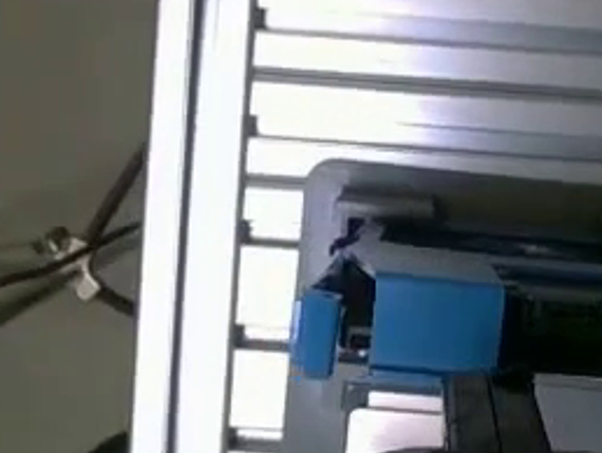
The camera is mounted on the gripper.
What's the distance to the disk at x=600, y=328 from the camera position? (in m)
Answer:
Approximately 0.190 m
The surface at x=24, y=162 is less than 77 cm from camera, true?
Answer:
No
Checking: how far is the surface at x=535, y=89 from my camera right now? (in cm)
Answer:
Approximately 33.0 cm
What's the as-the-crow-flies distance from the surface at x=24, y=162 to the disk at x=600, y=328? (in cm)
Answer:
Approximately 107.3 cm
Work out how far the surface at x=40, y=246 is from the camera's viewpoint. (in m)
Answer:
Approximately 1.189 m
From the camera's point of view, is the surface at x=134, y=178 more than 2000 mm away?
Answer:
No
